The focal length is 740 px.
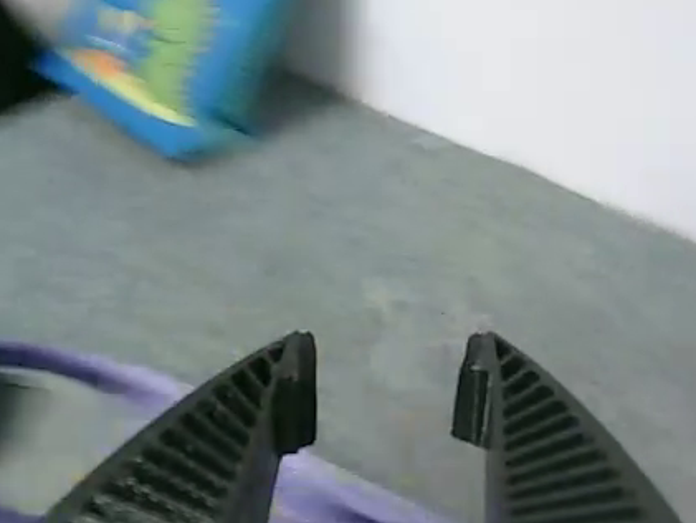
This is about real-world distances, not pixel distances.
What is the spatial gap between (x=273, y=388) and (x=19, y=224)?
436 mm

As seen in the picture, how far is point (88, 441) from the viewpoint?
0.38 meters

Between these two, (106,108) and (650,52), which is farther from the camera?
(106,108)

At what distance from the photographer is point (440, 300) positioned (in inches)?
17.04

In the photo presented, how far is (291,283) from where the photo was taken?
17.60 inches

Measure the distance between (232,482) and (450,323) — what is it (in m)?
0.33

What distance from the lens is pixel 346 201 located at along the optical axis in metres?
0.50

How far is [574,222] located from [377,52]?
0.22 m

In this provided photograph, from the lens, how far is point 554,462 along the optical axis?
0.10 m

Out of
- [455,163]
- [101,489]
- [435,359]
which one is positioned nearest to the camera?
[101,489]

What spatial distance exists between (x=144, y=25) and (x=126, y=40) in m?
0.02

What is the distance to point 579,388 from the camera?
0.39 m

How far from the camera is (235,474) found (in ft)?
0.32

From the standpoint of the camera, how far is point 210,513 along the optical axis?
9.0 cm

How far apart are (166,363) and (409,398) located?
0.13m

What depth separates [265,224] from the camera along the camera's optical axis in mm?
487

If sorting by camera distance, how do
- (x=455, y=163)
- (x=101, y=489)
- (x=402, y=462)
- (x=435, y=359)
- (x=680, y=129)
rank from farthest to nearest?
(x=455, y=163) → (x=680, y=129) → (x=435, y=359) → (x=402, y=462) → (x=101, y=489)

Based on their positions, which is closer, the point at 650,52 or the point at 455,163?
the point at 650,52

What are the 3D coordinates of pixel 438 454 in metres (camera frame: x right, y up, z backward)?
(0.044, -0.092, -0.363)

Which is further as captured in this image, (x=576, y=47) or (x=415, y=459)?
(x=576, y=47)

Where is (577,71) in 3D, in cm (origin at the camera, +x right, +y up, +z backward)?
(15.1, 12.4, -47.7)

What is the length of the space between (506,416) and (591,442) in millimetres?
12

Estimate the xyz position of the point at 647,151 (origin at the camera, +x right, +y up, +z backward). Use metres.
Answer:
(0.195, 0.072, -0.476)
